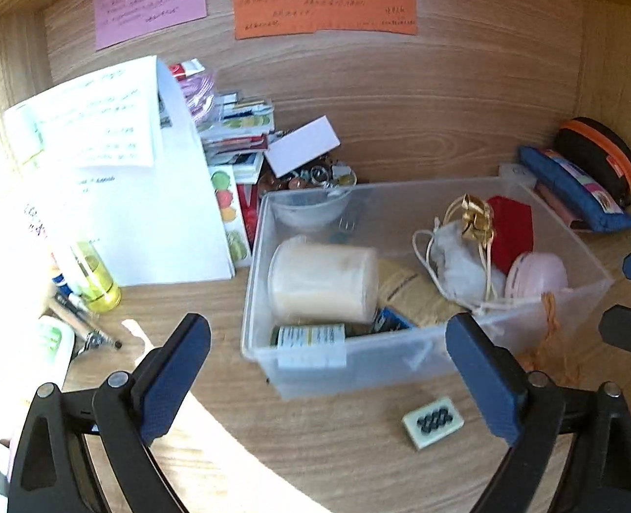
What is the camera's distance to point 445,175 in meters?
0.397

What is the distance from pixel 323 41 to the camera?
0.269 metres

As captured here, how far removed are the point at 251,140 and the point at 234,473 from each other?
0.254 metres

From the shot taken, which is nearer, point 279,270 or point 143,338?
point 279,270

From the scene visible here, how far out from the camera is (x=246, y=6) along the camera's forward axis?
230 millimetres

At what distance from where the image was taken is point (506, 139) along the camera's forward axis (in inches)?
14.43

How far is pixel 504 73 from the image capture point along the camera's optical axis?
11.75 inches

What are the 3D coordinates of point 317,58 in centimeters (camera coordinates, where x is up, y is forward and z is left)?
(21.9, 28.1, -0.1)

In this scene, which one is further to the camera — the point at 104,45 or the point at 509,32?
the point at 509,32

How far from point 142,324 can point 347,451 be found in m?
0.211

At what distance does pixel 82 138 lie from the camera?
6.14 inches

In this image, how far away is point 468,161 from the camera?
385 mm

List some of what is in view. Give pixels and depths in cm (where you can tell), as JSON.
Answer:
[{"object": "white drawstring bag", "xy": [455, 258], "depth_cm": 21.7}, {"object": "cream cylindrical tub", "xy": [324, 280], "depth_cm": 19.4}, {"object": "clear plastic rectangular container", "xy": [280, 356]}, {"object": "round pink plastic case", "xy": [537, 276], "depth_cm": 17.9}, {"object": "red fabric pouch", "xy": [512, 229], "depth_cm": 20.7}, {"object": "gold ribbon bow", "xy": [475, 217], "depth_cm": 21.0}]

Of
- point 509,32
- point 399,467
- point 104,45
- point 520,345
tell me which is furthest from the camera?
point 509,32

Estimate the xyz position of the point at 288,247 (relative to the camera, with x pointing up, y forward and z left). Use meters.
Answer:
(0.006, 0.212, 0.019)

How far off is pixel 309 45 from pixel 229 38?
89 millimetres

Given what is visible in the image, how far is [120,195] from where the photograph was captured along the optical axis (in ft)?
0.735

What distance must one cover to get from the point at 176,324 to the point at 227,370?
7.2cm
